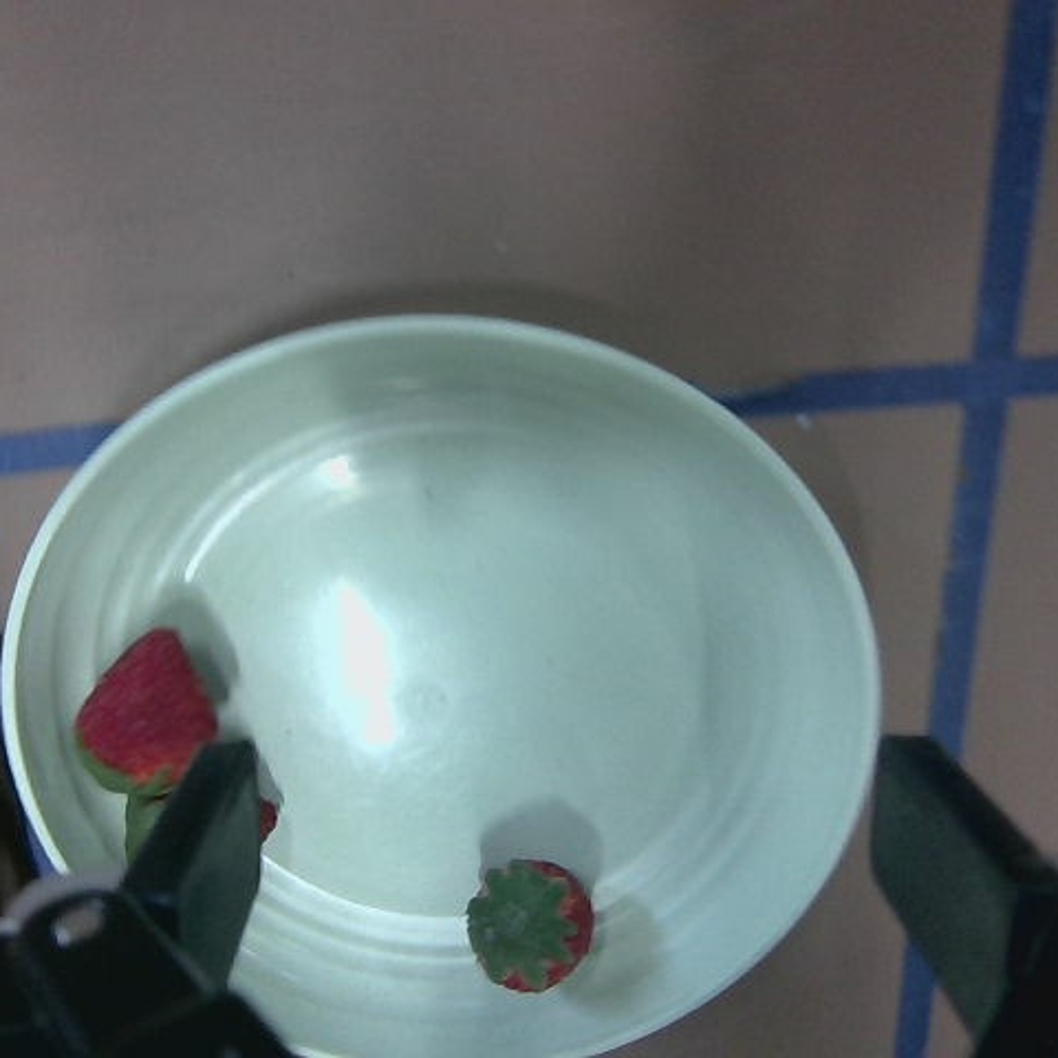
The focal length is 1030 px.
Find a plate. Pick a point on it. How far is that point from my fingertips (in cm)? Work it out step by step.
Where the fingertips would meet: at (563, 775), depth: about 15.9 cm
Plate: at (492, 576), depth: about 23.8 cm
Ahead = object depth - fingertip depth = 23.8 - 15.9 = 7.9 cm
Right of the fingertips: about -1.1 cm
Down from the fingertips: about -2.7 cm
Straight-line distance = sqrt(ahead^2 + right^2 + down^2) = sqrt(7.9^2 + (-1.1)^2 + (-2.7)^2) = 8.4 cm
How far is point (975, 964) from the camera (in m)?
0.113
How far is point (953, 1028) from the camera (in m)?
0.289
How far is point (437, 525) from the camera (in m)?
0.234
